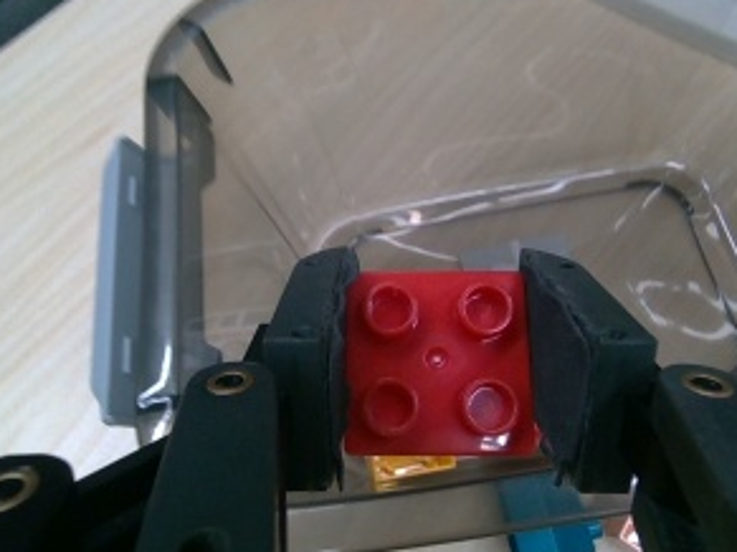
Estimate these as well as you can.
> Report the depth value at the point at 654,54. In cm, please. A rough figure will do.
about 30 cm
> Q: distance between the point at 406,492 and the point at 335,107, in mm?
about 241 mm
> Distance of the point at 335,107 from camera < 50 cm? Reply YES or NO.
YES
